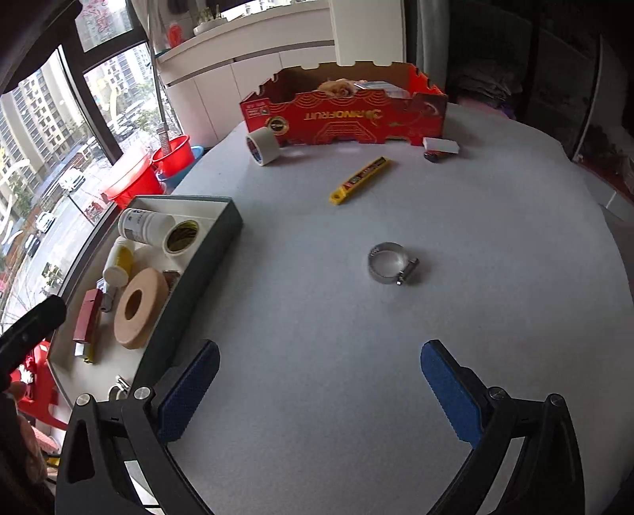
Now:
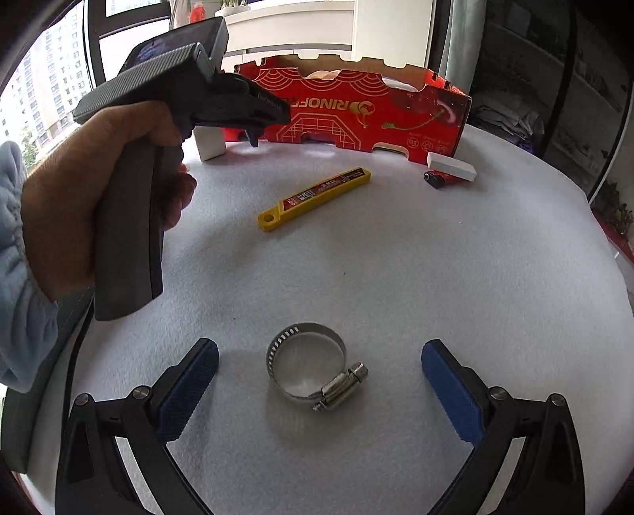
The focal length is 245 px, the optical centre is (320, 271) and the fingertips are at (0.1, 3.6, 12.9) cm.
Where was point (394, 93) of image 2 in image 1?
[394, 102]
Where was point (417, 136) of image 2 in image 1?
[414, 127]
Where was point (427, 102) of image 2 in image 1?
[417, 104]
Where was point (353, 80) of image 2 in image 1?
[365, 96]
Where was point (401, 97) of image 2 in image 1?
[400, 103]
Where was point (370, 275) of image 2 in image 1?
[407, 221]
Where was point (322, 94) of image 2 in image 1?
[345, 108]
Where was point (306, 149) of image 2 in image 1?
[338, 147]
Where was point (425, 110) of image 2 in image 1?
[417, 110]
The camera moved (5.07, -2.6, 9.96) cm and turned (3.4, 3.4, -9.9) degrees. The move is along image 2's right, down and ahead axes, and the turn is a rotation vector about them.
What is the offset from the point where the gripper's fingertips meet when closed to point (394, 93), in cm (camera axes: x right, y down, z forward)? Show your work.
Same point in image 1: (394, 102)
Lens distortion: too large to triangulate
Estimated depth: about 17.2 cm
Right of the camera: about 6.8 cm
Down from the camera: about -16.2 cm
From the fingertips = (right, down, depth) - fingertips = (6.8, -16.2, 17.2) - (0.1, 3.6, 12.9) = (6.7, -19.8, 4.3) cm
Would the fingertips close on that exact spot? no
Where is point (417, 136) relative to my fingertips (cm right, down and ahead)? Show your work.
Same point in image 1: (414, 127)
Lens distortion: too large to triangulate
Estimated depth: about 20.1 cm
Right of the camera: about 9.6 cm
Down from the camera: about -13.3 cm
From the fingertips = (right, down, depth) - fingertips = (9.6, -13.3, 20.1) - (0.1, 3.6, 12.9) = (9.5, -16.9, 7.2) cm
Would the fingertips close on that exact spot? no
